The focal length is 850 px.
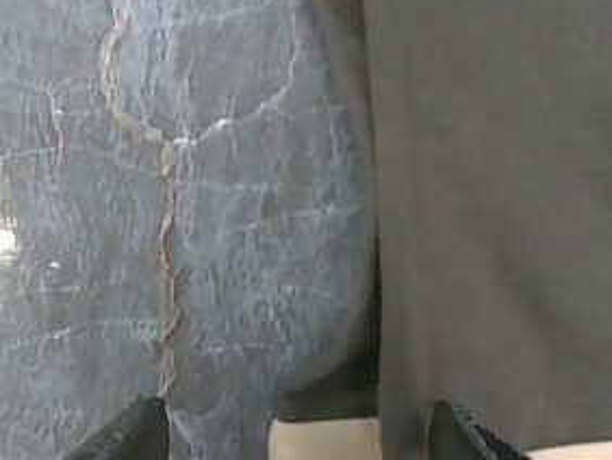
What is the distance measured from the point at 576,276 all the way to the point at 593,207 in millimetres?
15

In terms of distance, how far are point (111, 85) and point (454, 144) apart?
2.59 inches

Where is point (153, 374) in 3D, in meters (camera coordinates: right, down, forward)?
(-0.030, 0.028, 0.164)

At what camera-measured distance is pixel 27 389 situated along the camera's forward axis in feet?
0.53

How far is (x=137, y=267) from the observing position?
0.16 m

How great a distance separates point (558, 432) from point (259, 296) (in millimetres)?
69

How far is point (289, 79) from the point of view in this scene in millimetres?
161

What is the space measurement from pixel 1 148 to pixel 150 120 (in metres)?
0.03

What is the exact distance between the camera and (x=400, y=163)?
167 millimetres

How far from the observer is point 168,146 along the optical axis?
0.16 meters

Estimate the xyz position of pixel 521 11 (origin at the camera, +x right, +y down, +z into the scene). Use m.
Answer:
(0.042, -0.042, 0.167)

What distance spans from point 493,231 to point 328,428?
0.05 meters

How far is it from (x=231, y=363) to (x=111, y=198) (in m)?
0.04

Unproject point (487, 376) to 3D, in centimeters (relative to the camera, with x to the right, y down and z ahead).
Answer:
(3.7, 3.0, 17.1)

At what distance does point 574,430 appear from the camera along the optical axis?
175mm

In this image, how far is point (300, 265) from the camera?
0.545ft

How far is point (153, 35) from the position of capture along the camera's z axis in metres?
0.16

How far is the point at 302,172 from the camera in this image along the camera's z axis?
164 millimetres
